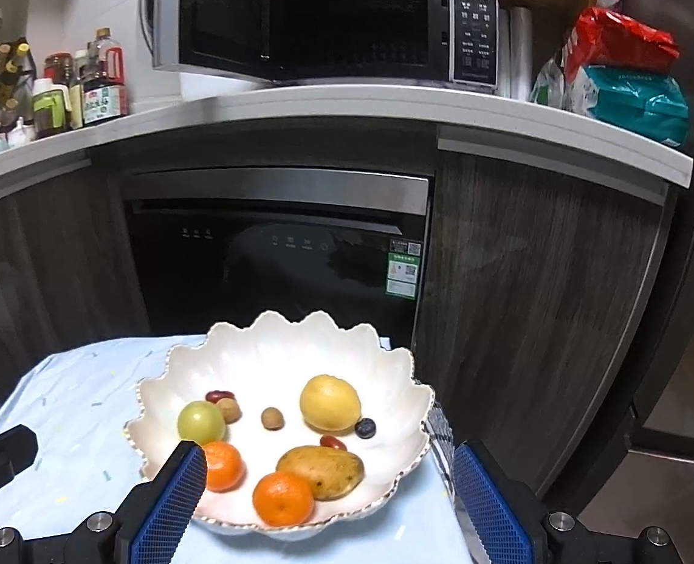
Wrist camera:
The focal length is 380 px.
Question: Could you estimate how far the spot at (119, 56) is from the camera?
Answer: around 24.4 inches

Question: Could you estimate how far the white scalloped bowl located at (388, 392) is from the camera?
Answer: around 14.8 inches

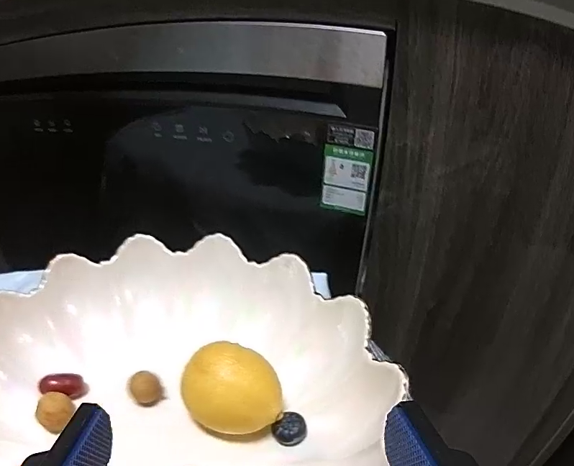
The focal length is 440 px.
Question: Could you estimate how far the blueberry located at (288, 428) is from the camera?
Answer: around 9.7 inches

Question: Could you estimate how far the spot at (371, 253) is from the camera?
Answer: around 17.8 inches

